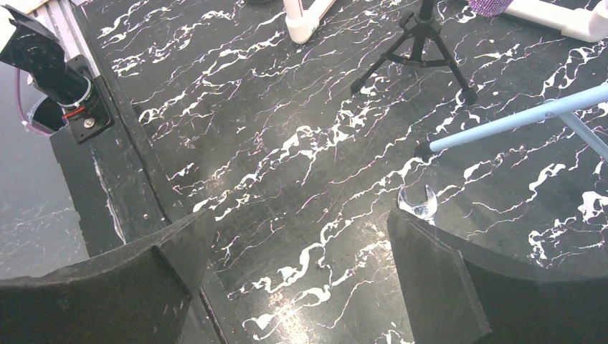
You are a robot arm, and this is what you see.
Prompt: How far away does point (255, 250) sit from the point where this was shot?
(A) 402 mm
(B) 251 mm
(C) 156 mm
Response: (A) 402 mm

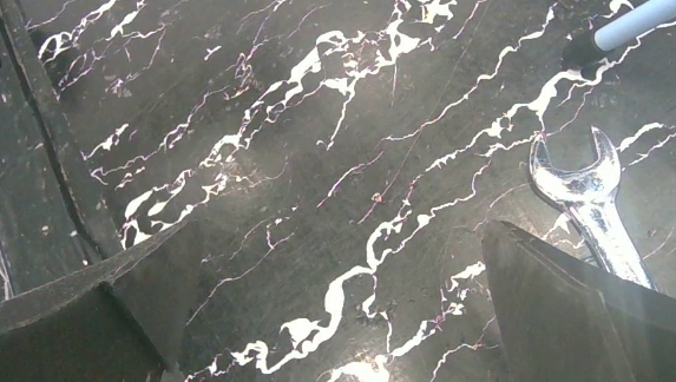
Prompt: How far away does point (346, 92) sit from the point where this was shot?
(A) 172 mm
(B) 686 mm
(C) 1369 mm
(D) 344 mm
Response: (D) 344 mm

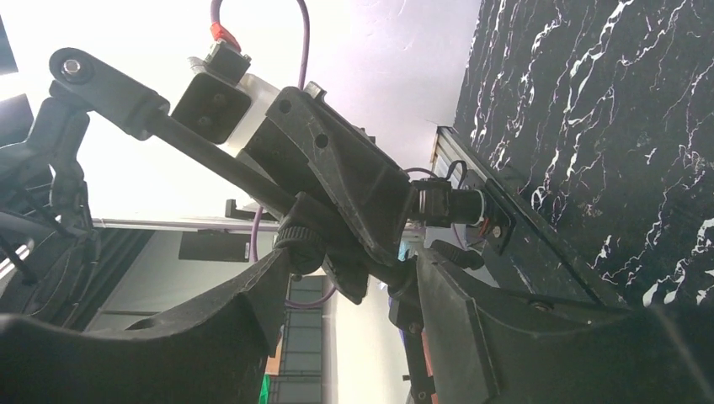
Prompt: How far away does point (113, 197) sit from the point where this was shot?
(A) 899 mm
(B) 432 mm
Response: (A) 899 mm

